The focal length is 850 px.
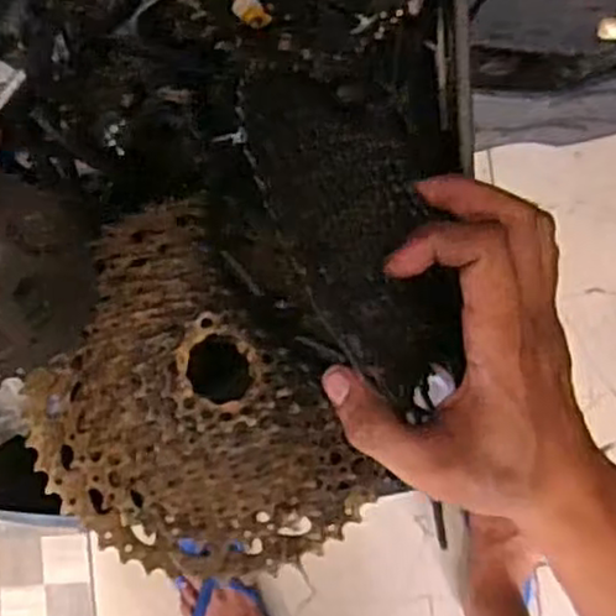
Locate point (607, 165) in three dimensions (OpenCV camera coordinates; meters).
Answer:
(0.406, -0.198, 1.192)

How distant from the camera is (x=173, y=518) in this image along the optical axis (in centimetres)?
41.9

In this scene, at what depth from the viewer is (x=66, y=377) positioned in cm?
42.3

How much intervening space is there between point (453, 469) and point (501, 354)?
0.165ft

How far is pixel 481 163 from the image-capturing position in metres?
1.223

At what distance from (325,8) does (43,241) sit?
22.1 centimetres

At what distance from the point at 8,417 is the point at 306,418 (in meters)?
0.158

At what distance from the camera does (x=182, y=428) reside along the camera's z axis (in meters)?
0.408

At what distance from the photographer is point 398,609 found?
1228mm

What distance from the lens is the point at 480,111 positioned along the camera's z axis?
0.927m

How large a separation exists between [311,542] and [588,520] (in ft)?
0.435

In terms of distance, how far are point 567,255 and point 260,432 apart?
0.919 metres

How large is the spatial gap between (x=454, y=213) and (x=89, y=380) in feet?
0.647

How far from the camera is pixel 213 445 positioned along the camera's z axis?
41.1 cm

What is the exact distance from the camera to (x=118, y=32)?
0.494 m

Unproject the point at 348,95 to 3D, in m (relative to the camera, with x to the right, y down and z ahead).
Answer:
(0.023, -0.125, 0.493)

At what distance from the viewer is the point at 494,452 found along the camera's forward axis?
370 mm

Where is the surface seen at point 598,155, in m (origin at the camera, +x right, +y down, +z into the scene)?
(0.393, -0.212, 1.189)
